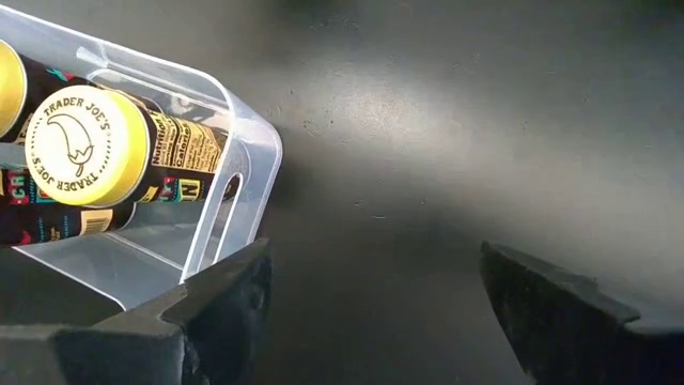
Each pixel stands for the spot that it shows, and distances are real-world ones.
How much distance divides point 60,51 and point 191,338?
26.7 centimetres

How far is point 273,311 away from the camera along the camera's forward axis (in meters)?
0.244

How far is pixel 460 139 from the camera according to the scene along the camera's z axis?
0.716 ft

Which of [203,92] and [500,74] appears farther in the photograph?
[203,92]

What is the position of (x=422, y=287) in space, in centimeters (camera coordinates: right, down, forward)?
(4.9, 6.0, 22.3)

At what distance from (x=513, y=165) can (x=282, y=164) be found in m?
0.150

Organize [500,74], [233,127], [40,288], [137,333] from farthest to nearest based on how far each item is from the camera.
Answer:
[40,288] > [500,74] > [233,127] > [137,333]

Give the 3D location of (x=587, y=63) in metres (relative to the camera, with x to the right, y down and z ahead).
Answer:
(0.143, -0.078, 0.203)

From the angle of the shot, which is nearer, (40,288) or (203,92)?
(203,92)

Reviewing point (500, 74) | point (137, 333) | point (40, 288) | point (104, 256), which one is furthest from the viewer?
point (40, 288)

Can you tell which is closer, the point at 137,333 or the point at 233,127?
the point at 137,333

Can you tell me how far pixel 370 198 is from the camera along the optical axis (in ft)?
0.755

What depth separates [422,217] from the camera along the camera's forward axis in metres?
0.223

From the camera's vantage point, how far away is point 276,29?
0.799ft

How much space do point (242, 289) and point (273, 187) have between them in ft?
0.534

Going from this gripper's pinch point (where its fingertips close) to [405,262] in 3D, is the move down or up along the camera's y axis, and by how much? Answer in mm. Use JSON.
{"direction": "down", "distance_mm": 26}

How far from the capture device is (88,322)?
0.276 meters

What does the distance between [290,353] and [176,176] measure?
0.146 metres

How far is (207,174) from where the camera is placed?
0.199m

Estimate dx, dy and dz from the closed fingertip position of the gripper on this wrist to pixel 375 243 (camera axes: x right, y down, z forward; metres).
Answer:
(0.009, 0.014, 0.120)

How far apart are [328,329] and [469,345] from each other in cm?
9.2

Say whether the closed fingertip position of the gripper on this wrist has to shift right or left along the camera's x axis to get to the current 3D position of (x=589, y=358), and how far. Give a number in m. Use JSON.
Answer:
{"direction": "right", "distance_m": 0.037}

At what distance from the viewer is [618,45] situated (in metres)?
0.200

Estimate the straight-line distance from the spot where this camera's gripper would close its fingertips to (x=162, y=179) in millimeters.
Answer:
116

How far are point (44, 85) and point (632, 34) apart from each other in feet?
1.035

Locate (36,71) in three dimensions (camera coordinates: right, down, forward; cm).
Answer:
(-14.8, -5.9, 16.4)

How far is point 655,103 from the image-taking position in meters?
0.196
